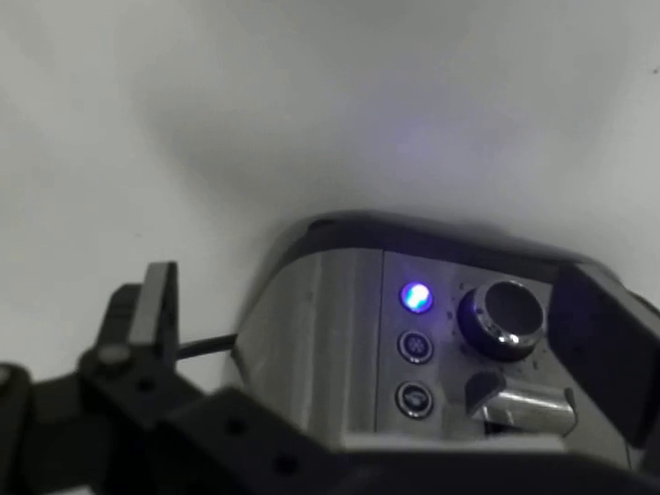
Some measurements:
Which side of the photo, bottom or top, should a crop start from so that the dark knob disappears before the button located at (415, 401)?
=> top
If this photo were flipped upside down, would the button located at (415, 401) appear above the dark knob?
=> yes
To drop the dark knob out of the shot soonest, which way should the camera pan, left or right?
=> left
